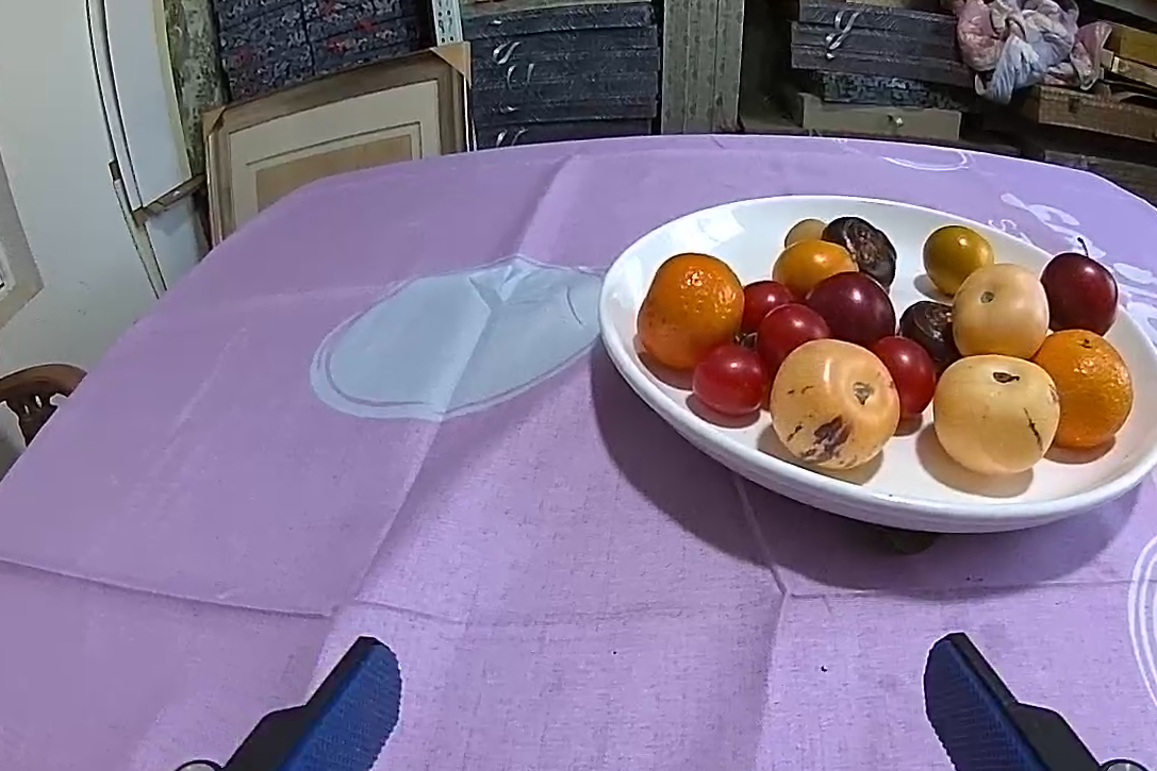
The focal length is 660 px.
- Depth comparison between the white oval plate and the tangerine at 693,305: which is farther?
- In terms of distance to the camera, between the white oval plate and the tangerine at 693,305 the larger belongs to the tangerine.
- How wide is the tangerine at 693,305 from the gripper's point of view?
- Edge to edge, the tangerine at 693,305 spans 3.7 centimetres.
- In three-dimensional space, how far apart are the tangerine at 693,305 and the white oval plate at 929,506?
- The estimated distance from the white oval plate at 929,506 to the tangerine at 693,305 is 12.0 centimetres.
